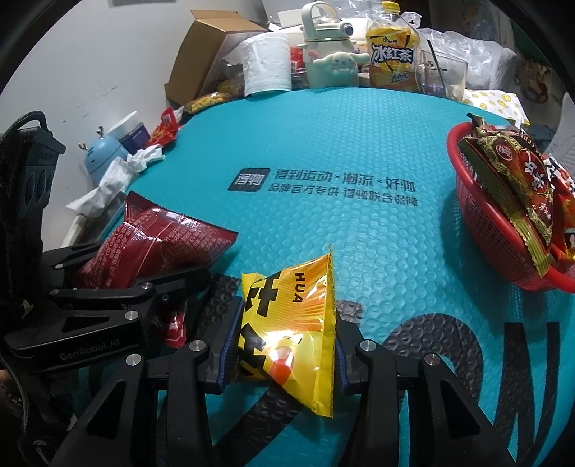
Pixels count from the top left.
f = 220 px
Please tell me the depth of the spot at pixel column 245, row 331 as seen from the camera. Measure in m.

about 0.095 metres

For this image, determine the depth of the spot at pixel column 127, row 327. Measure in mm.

about 75 millimetres

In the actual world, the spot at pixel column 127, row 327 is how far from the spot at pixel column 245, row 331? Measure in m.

about 0.055 metres

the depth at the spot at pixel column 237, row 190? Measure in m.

about 0.217 metres

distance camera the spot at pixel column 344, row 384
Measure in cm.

about 6.3 centimetres

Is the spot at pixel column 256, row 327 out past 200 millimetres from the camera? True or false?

false

